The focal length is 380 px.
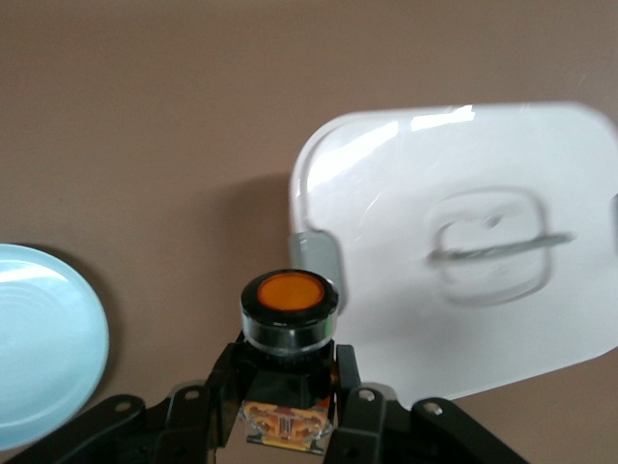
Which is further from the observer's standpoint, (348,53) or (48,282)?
(348,53)

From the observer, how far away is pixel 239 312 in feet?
1.336

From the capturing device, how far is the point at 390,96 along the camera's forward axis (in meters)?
0.458

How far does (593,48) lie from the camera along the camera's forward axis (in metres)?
0.545

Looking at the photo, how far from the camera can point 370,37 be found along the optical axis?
45.4 cm

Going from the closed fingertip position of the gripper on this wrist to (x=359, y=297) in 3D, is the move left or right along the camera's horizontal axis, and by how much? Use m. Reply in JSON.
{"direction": "right", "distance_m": 0.046}

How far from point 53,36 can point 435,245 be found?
16.32 inches

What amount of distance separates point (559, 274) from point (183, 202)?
1.205 ft

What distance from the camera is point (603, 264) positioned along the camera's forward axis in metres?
0.341

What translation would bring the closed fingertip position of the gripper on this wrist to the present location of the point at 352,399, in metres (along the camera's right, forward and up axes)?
(0.023, -0.050, 0.012)

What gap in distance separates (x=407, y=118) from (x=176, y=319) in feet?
0.977

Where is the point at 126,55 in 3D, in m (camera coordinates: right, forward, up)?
(-0.192, 0.384, 0.187)

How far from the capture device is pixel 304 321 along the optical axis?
4.90 inches

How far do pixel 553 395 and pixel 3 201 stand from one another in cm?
69.8

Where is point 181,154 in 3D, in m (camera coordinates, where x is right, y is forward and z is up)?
(-0.139, 0.395, 0.087)

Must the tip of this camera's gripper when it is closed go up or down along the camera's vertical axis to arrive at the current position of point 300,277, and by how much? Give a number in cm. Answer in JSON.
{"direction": "up", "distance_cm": 4.6}

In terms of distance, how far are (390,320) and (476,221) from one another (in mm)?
109

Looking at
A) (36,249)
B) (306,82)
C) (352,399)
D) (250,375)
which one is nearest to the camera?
(352,399)

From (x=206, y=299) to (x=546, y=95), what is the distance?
0.529 m

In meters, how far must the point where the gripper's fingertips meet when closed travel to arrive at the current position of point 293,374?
0.036

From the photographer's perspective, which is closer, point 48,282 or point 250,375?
point 250,375

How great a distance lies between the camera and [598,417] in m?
0.534

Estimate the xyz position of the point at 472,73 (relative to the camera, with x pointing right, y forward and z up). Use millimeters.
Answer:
(212, 490, 214)

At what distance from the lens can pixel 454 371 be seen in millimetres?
298

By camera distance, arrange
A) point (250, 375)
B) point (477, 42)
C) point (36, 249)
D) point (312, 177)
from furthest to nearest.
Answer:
1. point (477, 42)
2. point (36, 249)
3. point (312, 177)
4. point (250, 375)

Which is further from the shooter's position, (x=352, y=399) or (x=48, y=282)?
(x=48, y=282)

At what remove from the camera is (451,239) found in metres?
0.300
